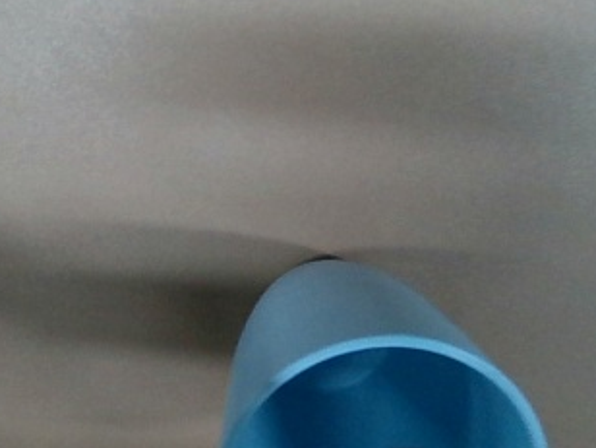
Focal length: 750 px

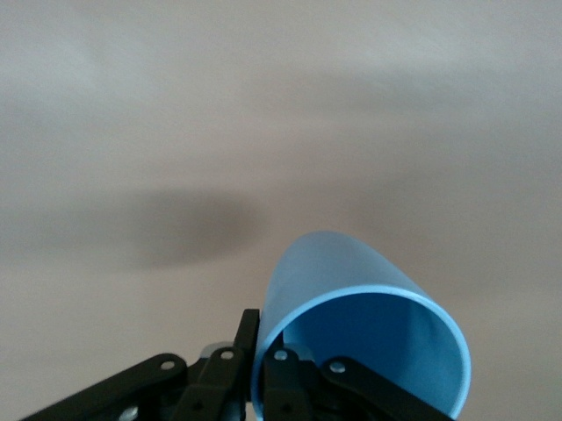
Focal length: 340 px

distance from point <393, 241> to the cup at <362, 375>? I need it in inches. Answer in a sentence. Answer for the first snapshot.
The distance of point <393, 241> from the cup at <362, 375> is about 2.0 in.
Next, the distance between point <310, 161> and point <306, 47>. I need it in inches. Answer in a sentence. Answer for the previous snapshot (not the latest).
The Euclidean distance from point <310, 161> to point <306, 47> measures 1.5 in.
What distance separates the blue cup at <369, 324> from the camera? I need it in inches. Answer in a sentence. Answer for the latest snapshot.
In camera coordinates, the blue cup at <369, 324> has a depth of 7.8 in.
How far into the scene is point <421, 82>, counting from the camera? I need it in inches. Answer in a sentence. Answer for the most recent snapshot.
The estimated depth of point <421, 82> from the camera is 11.5 in.
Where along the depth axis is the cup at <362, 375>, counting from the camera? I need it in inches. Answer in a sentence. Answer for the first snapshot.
The scene depth at the cup at <362, 375> is 11.2 in.
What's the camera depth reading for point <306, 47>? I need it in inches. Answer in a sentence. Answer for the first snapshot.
Seen from the camera, point <306, 47> lies at a depth of 10.0 in.
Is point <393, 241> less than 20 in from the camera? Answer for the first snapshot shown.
yep
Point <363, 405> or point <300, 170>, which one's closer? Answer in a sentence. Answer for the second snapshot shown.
Of point <300, 170> and point <363, 405>, nearest the camera position is point <363, 405>.
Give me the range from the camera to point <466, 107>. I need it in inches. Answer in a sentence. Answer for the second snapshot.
The range from the camera to point <466, 107> is 12.0 in.
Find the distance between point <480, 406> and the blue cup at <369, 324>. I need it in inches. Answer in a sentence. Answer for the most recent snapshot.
The distance of point <480, 406> from the blue cup at <369, 324> is about 15.6 in.
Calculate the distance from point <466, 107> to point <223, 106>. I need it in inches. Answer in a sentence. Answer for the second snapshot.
The vector from point <466, 107> to point <223, 106> has a length of 8.5 in.
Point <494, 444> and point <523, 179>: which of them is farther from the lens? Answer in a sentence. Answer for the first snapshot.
Between point <494, 444> and point <523, 179>, the more distant from the lens is point <523, 179>.
